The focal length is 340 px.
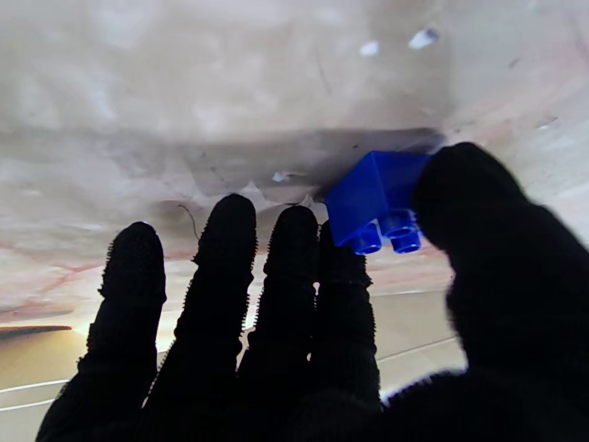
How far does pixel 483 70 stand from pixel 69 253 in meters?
0.172

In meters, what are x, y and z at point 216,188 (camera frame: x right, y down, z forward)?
(-0.027, -0.011, 0.114)

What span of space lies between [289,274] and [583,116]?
100mm

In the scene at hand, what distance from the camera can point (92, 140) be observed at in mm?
82

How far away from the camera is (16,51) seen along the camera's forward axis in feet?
0.185

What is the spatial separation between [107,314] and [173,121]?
6.1cm

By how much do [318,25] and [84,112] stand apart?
55 millimetres

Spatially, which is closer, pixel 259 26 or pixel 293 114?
pixel 259 26

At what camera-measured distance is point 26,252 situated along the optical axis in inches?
5.51

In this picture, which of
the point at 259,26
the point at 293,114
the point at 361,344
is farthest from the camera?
the point at 361,344

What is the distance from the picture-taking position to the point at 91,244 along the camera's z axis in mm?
143

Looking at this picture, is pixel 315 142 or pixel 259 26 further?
pixel 315 142

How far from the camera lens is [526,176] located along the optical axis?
0.469 feet

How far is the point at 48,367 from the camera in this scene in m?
0.263

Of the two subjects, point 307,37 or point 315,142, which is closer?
point 307,37

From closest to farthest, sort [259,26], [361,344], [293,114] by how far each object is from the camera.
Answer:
1. [259,26]
2. [293,114]
3. [361,344]

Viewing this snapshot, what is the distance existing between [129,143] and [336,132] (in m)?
0.057

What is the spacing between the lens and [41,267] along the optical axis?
161mm

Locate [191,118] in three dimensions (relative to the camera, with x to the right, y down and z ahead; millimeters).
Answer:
(-26, -26, 82)

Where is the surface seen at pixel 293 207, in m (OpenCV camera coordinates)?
(-0.001, -0.005, 0.117)

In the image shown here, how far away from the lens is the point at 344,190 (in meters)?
0.112

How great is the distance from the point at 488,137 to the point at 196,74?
0.091m

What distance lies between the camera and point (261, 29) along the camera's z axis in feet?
0.205
